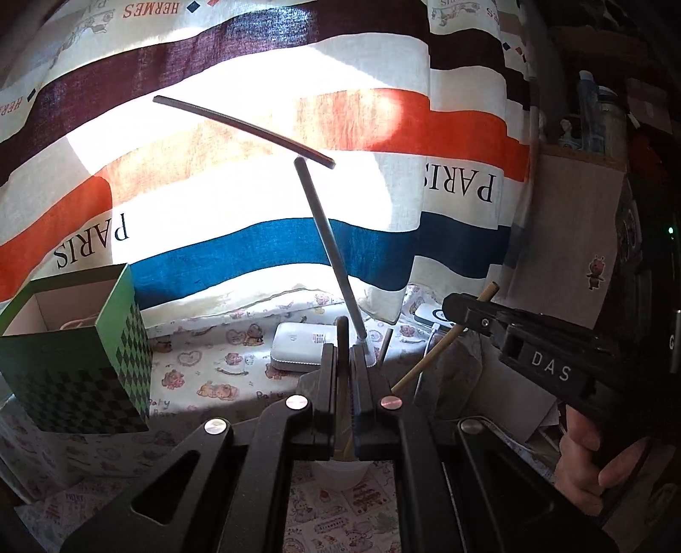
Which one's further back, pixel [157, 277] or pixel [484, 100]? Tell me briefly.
Pixel [157, 277] is deeper.

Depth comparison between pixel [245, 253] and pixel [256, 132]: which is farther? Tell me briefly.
Pixel [245, 253] is the farther one.

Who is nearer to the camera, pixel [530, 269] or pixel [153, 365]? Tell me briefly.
pixel [153, 365]

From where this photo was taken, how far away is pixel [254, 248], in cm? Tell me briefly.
31.7 centimetres, roughly.

